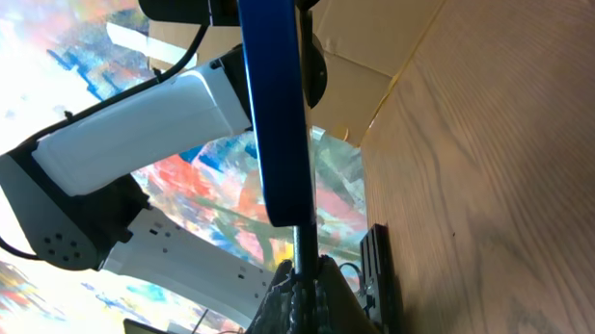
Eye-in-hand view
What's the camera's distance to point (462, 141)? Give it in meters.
0.421 m.
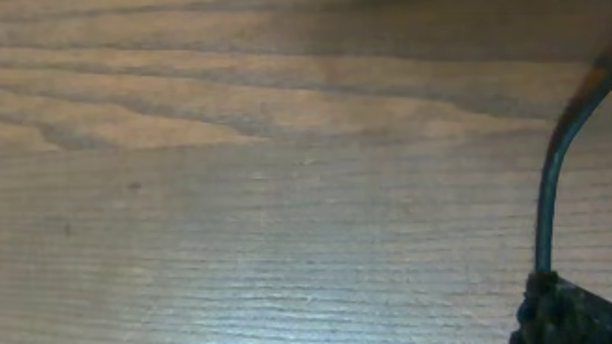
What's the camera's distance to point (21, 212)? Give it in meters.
0.262 m.
